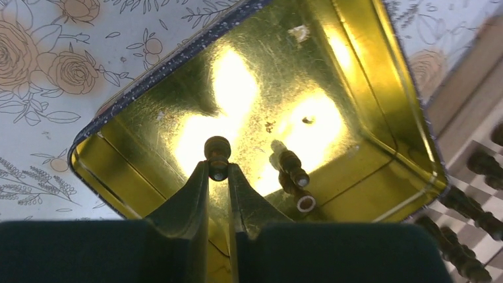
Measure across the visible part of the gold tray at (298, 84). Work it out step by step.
Actual span ≈ 17.5 cm
Edge pixels: (99, 194), (409, 76)
Apparent span = √((409 - 99)² + (194 - 76)²) = 332 px
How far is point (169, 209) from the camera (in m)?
0.085
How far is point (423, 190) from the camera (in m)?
0.191
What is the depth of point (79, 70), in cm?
17.2
